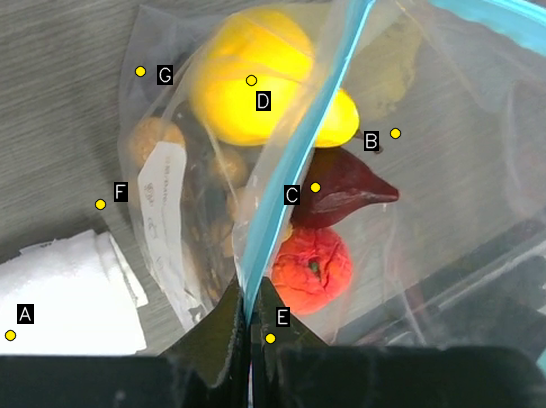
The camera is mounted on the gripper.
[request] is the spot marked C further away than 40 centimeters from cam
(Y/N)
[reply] N
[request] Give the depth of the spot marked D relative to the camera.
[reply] 21.7 centimeters
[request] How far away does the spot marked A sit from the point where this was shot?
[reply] 23.5 centimeters
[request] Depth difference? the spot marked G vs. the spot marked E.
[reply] 20.2 centimeters
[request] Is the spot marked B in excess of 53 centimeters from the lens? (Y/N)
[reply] N
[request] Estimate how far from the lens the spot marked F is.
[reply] 29.8 centimeters
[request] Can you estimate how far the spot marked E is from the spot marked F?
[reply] 24.2 centimeters
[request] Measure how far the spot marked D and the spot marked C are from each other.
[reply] 7.0 centimeters
